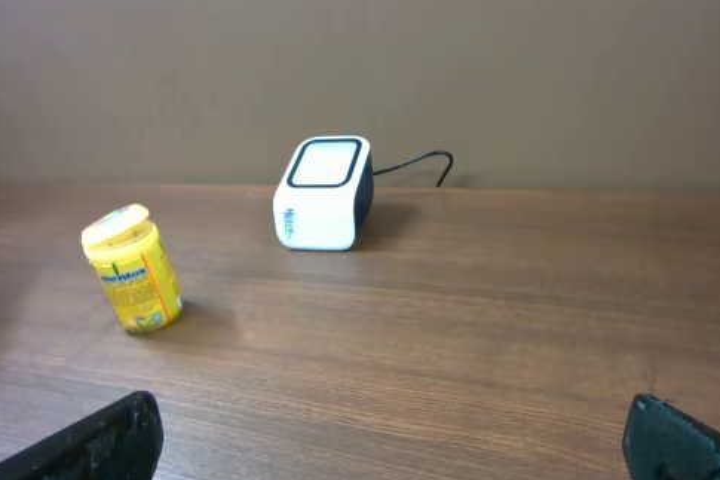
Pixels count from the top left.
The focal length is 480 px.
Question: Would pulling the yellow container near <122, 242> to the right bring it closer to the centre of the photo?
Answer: yes

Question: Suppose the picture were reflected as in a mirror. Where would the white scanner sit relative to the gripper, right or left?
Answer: right

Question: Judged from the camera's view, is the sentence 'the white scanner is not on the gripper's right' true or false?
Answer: true

